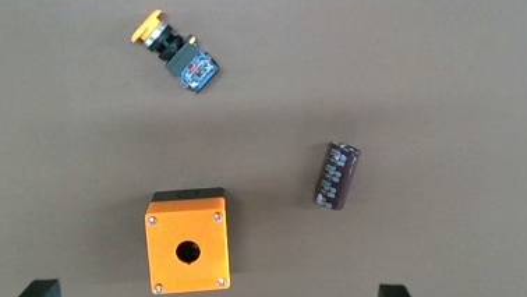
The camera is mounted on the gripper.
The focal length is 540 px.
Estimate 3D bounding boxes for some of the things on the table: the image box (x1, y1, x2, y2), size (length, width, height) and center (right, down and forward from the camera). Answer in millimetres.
1. yellow push button switch: [145, 188, 230, 294], [82, 72, 62], [-70, 82, 523] mm
2. black cylindrical capacitor: [315, 142, 361, 211], [63, 29, 27], [71, 25, 538] mm

